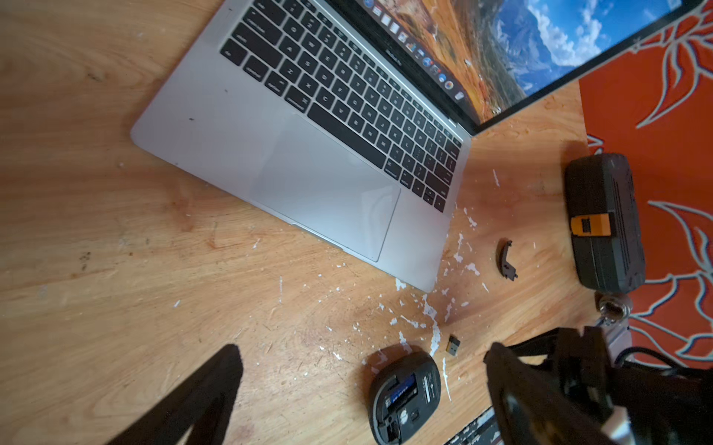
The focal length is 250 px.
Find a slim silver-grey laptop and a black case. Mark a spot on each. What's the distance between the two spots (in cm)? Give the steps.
Slim silver-grey laptop: at (323, 105), depth ≈ 24.5 cm
Black case: at (610, 261), depth ≈ 44.8 cm
Gap in the image plane ≈ 51.8 cm
Depth gap = 44.8 − 24.5 = 20.3 cm
Distance = √(gap in the image plane² + depth gap²) = √(51.8² + 20.3²) = 55.6 cm
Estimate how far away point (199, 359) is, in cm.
18.7
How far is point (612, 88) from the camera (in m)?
0.594
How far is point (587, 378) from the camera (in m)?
0.193
